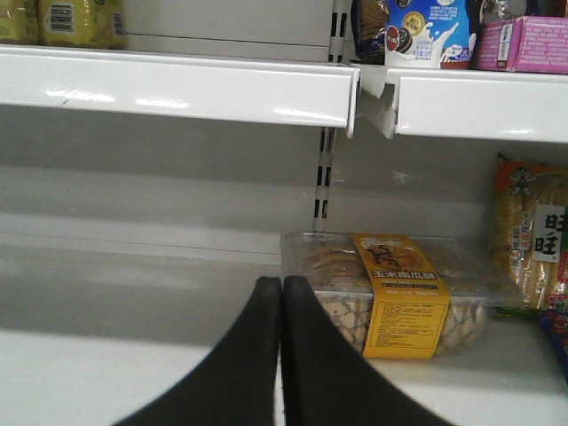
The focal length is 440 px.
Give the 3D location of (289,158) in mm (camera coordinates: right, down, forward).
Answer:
(6, -55, 609)

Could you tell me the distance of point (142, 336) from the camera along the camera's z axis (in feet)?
1.584

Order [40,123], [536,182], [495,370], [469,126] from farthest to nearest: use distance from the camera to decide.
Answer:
[40,123] → [536,182] → [495,370] → [469,126]

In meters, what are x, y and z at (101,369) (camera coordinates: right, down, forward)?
(-0.180, 0.168, 0.431)

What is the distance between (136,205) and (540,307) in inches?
21.86

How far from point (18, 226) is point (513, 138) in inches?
27.32

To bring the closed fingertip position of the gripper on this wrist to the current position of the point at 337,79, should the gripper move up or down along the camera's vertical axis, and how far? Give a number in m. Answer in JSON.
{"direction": "up", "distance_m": 0.093}

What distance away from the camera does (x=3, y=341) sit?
461 mm

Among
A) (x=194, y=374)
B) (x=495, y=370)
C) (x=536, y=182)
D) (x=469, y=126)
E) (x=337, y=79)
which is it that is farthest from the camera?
(x=536, y=182)

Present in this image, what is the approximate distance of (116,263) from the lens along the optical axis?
2.096ft

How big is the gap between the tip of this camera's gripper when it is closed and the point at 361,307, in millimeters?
328

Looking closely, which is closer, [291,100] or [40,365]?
[291,100]

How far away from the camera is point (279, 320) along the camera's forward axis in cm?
9.3

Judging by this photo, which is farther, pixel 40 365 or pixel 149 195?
pixel 149 195

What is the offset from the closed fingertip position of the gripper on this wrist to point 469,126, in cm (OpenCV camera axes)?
(8.8, -6.4, 9.1)

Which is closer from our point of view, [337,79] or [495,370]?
[337,79]

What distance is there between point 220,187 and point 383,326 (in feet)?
1.007

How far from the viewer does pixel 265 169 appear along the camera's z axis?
0.616m

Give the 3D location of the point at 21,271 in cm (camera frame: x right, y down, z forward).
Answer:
(-36.1, 10.1, 60.3)

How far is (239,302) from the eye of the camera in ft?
1.834

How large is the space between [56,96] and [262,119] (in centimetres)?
11.3

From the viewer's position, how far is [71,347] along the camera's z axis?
1.507 feet

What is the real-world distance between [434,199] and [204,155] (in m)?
0.326

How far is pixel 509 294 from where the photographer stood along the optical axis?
0.443 metres

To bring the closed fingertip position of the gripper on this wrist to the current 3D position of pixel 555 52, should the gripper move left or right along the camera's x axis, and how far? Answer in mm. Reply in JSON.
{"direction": "right", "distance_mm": 175}

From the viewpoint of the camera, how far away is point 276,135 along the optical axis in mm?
601

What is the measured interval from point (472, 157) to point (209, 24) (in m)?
0.386
